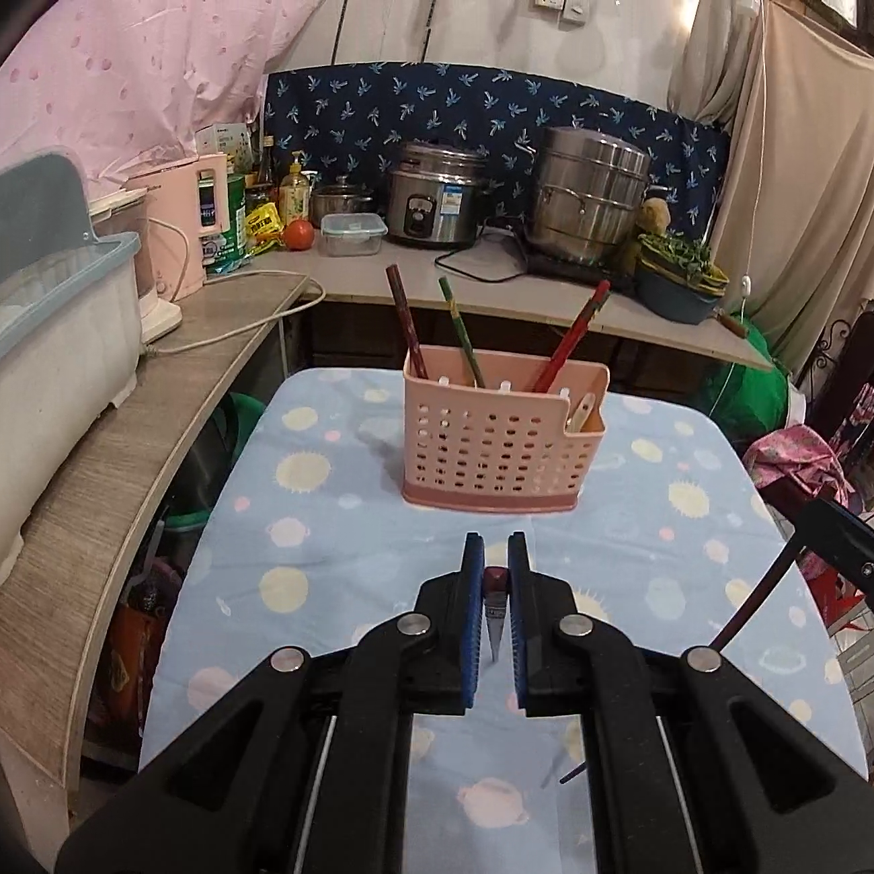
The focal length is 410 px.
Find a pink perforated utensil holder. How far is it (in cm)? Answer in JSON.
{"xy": [501, 441], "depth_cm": 35.9}
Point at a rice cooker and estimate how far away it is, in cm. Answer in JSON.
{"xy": [438, 195], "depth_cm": 83.3}
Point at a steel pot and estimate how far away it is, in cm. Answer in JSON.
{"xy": [592, 195], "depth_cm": 78.1}
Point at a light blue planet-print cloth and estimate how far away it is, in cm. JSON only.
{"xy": [333, 538], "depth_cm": 35.6}
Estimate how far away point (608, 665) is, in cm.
6.4
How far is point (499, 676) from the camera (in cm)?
28.7
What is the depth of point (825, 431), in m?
1.169
